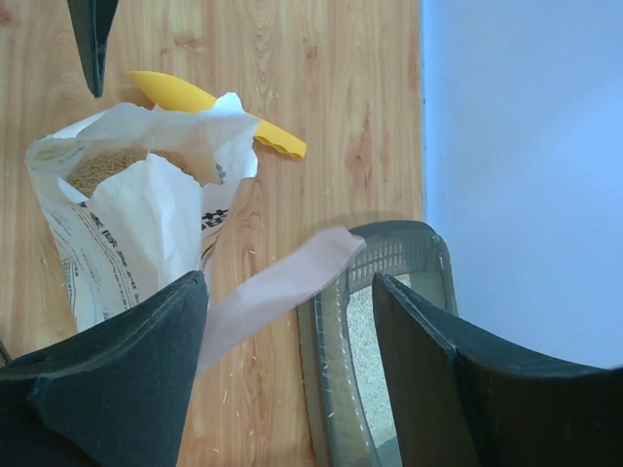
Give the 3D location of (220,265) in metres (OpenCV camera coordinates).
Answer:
(-0.104, 0.036, 0.475)

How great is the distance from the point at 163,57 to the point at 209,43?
0.063 metres

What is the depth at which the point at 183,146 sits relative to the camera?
240 mm

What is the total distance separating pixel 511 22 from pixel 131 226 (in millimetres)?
658

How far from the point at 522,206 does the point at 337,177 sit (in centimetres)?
27.7

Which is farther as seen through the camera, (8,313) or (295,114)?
(295,114)

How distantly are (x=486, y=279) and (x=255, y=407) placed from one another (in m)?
0.403

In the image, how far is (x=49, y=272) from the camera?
0.364 meters

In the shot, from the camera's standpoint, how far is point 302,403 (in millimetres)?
548

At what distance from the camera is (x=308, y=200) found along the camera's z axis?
1.841ft

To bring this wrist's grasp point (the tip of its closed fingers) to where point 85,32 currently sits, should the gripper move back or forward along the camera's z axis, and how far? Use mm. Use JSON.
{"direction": "forward", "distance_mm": 66}

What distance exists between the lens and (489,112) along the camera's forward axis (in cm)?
66.1

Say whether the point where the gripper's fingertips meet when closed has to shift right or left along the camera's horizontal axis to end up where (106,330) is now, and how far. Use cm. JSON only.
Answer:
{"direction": "left", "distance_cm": 3.2}

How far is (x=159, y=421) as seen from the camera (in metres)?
0.094

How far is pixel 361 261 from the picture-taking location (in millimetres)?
517

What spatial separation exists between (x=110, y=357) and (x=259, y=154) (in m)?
0.456

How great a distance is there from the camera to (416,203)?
28.02 inches

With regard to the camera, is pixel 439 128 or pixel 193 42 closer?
pixel 193 42

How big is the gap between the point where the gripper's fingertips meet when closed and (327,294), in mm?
336

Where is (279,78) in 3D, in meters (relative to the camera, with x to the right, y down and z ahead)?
(-0.041, -0.200, 0.534)

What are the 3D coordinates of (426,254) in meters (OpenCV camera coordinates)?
(0.163, 0.030, 0.601)

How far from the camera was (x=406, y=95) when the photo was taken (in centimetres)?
69.9

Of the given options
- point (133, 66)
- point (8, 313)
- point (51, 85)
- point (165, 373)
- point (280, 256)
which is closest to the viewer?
point (165, 373)

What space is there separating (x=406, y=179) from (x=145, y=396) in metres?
0.651

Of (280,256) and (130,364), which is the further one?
(280,256)

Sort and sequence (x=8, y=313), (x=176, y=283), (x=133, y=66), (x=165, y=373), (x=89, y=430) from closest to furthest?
(x=89, y=430) → (x=165, y=373) → (x=176, y=283) → (x=8, y=313) → (x=133, y=66)

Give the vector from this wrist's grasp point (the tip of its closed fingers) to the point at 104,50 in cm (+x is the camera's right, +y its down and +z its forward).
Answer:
(-10.0, -11.7, 7.2)
